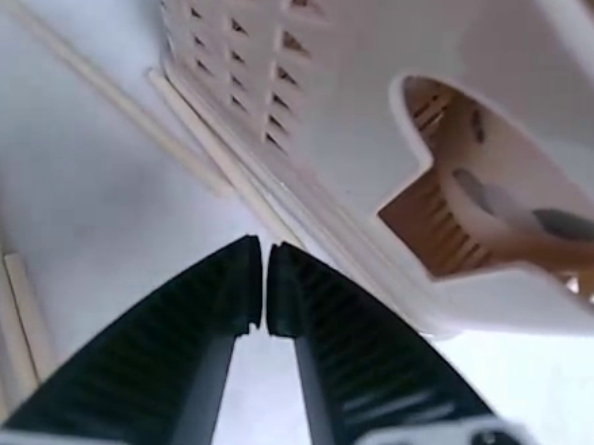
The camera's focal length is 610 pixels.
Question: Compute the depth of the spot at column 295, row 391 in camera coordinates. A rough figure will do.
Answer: 20 cm

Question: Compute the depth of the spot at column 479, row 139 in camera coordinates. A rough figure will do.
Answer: 11 cm

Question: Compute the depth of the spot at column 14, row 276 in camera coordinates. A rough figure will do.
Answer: 19 cm

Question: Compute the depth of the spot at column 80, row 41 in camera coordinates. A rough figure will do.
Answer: 21 cm

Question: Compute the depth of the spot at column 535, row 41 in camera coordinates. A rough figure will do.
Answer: 7 cm

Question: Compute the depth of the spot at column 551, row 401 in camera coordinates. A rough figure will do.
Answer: 21 cm

